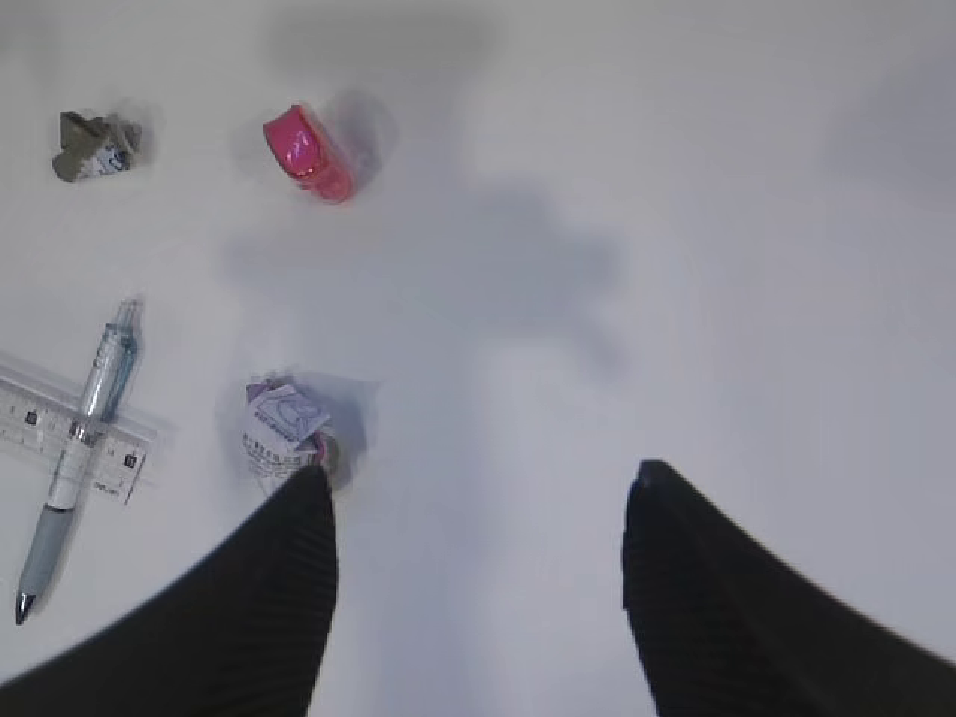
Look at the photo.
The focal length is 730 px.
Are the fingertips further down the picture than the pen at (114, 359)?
Yes.
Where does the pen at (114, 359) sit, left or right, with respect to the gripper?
The pen at (114, 359)? left.
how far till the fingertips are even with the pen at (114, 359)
Around 19.6 cm to go.
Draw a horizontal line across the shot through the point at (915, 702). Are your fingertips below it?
No.
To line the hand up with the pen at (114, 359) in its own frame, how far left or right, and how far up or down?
It's 15.5 cm left and 7.4 cm down.
